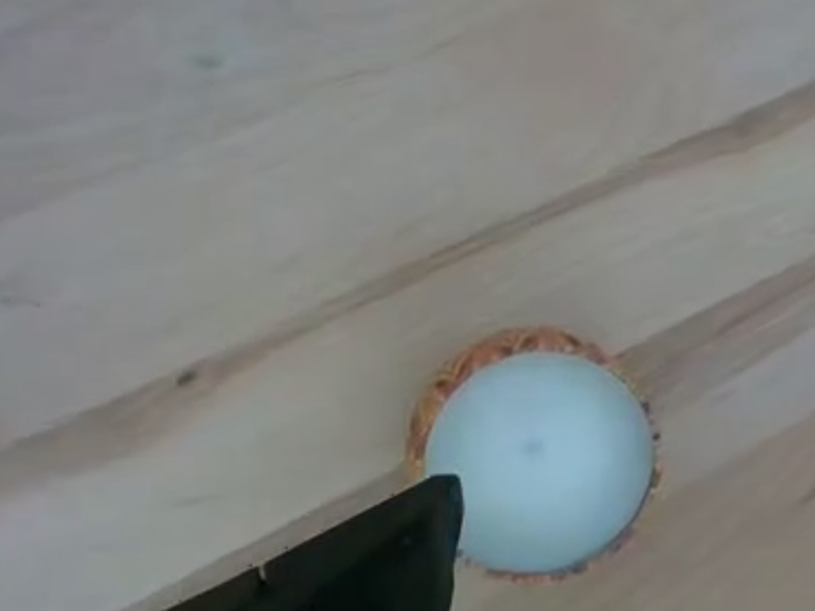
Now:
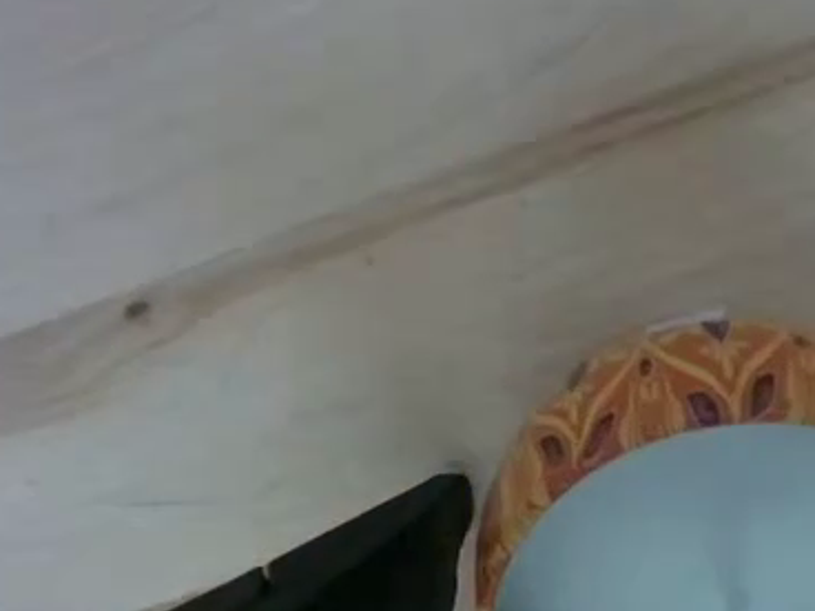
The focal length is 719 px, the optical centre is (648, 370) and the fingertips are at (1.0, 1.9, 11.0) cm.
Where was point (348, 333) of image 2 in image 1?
[310, 380]
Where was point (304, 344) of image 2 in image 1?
[286, 389]
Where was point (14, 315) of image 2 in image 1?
[101, 394]
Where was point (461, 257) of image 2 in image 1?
[368, 331]
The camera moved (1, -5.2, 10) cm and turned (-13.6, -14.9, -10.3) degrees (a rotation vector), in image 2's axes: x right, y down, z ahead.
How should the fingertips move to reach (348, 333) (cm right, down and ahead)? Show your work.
In image 1: (310, 380)
Lens distortion: small
With the camera's turn undone = (310, 380) rotated by (13.6, 14.9, 10.3) degrees = (529, 171)
Shift in x = 529 - 348 = 181 px
Pixels from centre = 529 - 648 = -119 px
Depth = (focal length * move right - pixels from centre * move ahead) / shift = (719 * 1 - (-119) * 10) / 181 = (719 - (-1190)) / 181 = 1909 / 181 = 10.5 cm
Right of the camera = (x - centre x) * depth / focal length = (348 - 648) * 10.5 / 719 = -4.4 cm
Down from the camera = (y - centre y) * depth / focal length = (333 - 370) * 10.5 / 719 = -0.5 cm
Offset = (right, down, depth) - fingertips = (-4.4, -0.5, 10.5) - (1.0, 1.9, 11.0) = (-5.4, -2.4, -0.5) cm
Between the fingers? no
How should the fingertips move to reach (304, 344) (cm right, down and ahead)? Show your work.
In image 1: (286, 389)
Lens distortion: small
With the camera's turn undone = (286, 389) rotated by (13.6, 14.9, 10.3) degrees = (507, 176)
Shift in x = 507 - 304 = 203 px
Pixels from centre = 507 - 648 = -141 px
Depth = (focal length * move right - pixels from centre * move ahead) / shift = (719 * 1 - (-141) * 10) / 203 = (719 - (-1410)) / 203 = 2129 / 203 = 10.5 cm
Right of the camera = (x - centre x) * depth / focal length = (304 - 648) * 10.5 / 719 = -5.0 cm
Down from the camera = (y - centre y) * depth / focal length = (344 - 370) * 10.5 / 719 = -0.4 cm
Offset = (right, down, depth) - fingertips = (-5.0, -0.4, 10.5) - (1.0, 1.9, 11.0) = (-6.0, -2.3, -0.5) cm
Between the fingers? no
